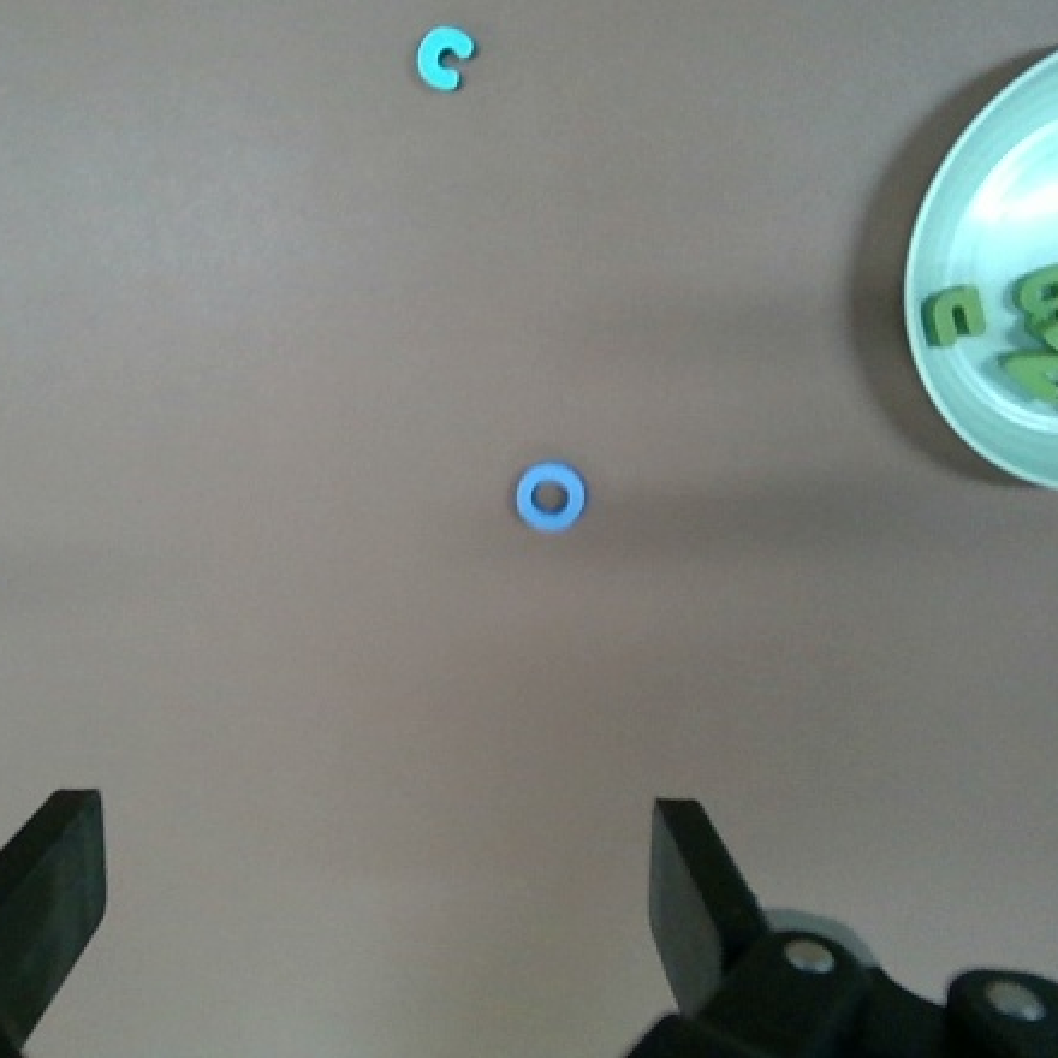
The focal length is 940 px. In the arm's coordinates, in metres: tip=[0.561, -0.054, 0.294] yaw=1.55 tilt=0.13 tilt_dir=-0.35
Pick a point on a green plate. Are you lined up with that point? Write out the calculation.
Green plate: pixel (1051, 265)
Where the gripper would land: (441, 491)
Error right in the image ≈ 0.278 m
Error up in the image ≈ 0.102 m
Image right, in the arm's axes = (cos(yaw), sin(yaw)) = (cos(1.55), sin(1.55)) = (0.021, 1.000)
Image up, in the arm's axes = (-sin(yaw), cos(yaw)) = (-1.000, 0.021)
Move = error right × image right + error up × image up = 0.278 × (0.021, 1.000) + 0.102 × (-1.000, 0.021) = (-0.096, 0.280) m
Target = tip + move = (0.561, -0.054) + (-0.096, 0.280) = (0.465, 0.226) m
Distance to move = √((-0.096)² + 0.280²) = 0.296 m
Lined up (within 0.02 m)? 0.296 ≥ 0.02, so no
